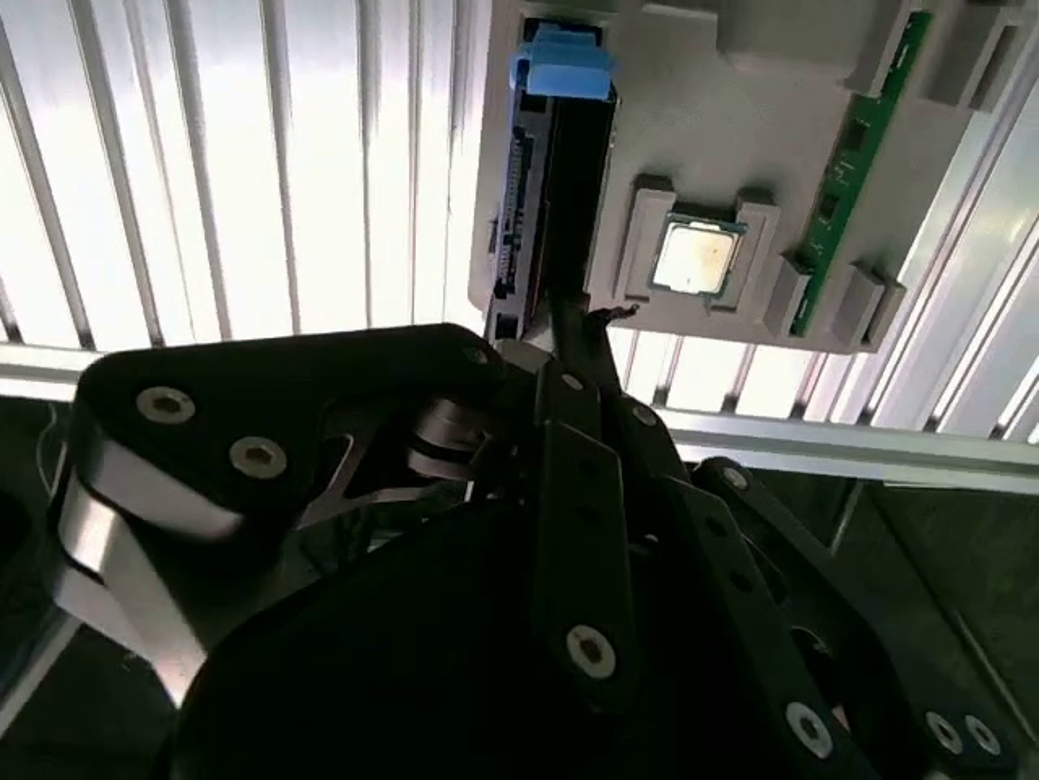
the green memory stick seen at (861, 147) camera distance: 26 centimeters
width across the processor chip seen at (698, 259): 3 centimeters
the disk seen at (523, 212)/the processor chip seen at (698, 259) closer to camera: The disk
